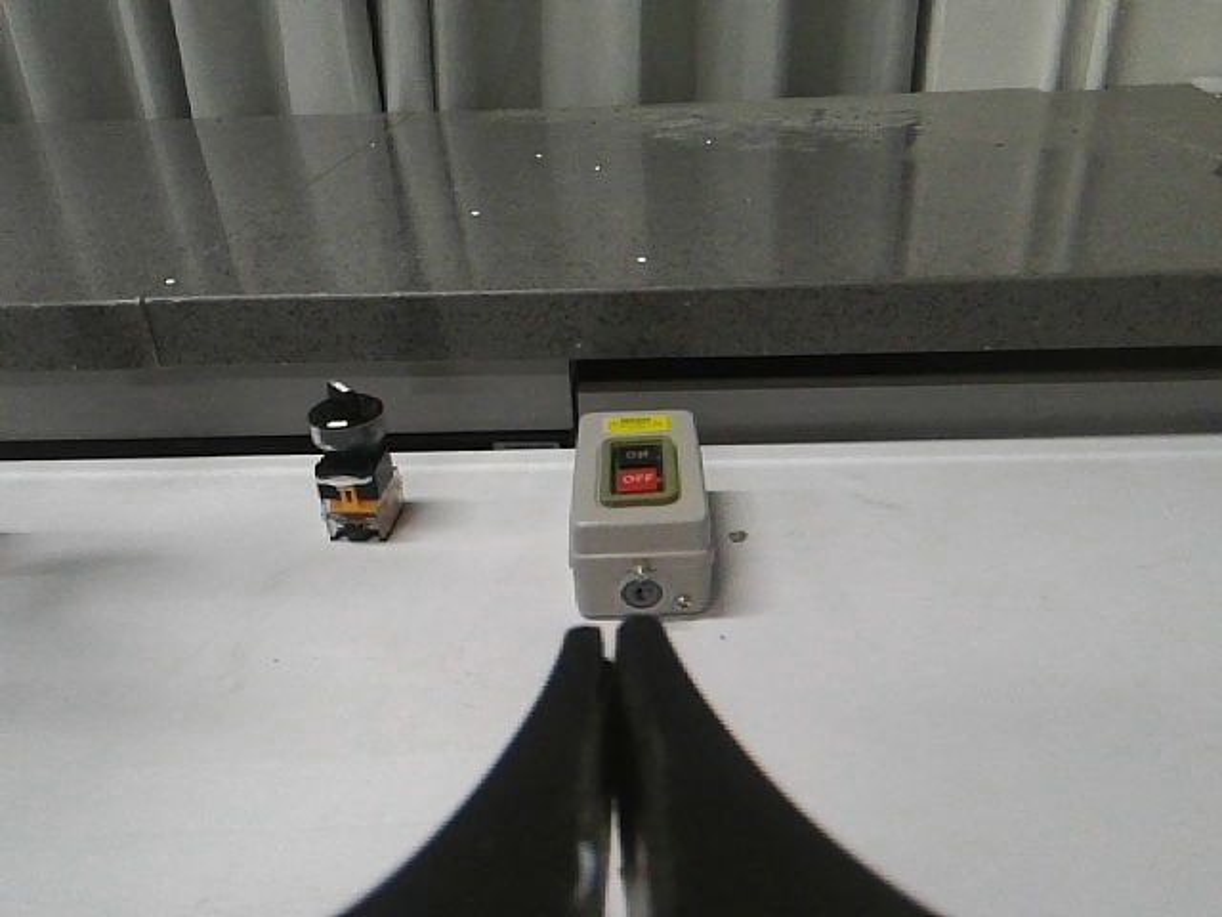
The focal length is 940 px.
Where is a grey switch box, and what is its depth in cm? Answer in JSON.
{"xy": [642, 530], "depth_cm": 37.7}
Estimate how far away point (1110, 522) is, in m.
0.45
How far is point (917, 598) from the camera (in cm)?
40.3
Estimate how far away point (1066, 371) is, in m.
0.51
